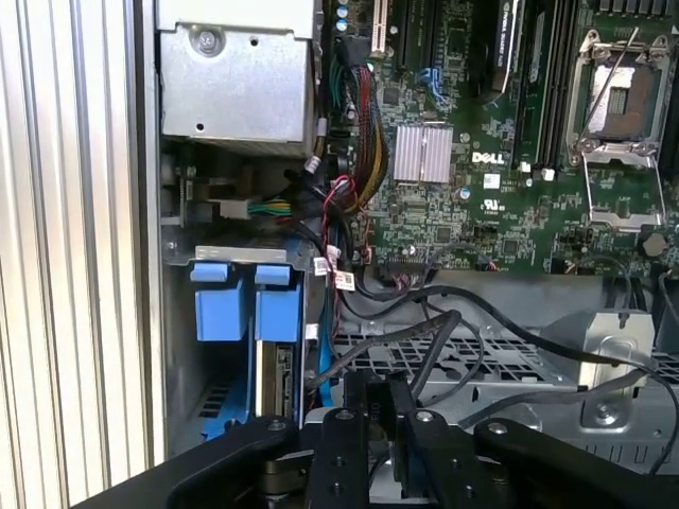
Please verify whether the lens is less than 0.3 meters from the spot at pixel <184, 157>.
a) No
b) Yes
b
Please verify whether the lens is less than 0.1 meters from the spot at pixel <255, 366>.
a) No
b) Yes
a
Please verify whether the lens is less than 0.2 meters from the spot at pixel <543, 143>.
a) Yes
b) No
b
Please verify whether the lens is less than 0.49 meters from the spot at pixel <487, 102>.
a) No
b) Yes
b
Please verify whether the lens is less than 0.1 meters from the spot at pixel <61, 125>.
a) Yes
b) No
b
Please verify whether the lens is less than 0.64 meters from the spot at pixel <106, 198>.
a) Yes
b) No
a
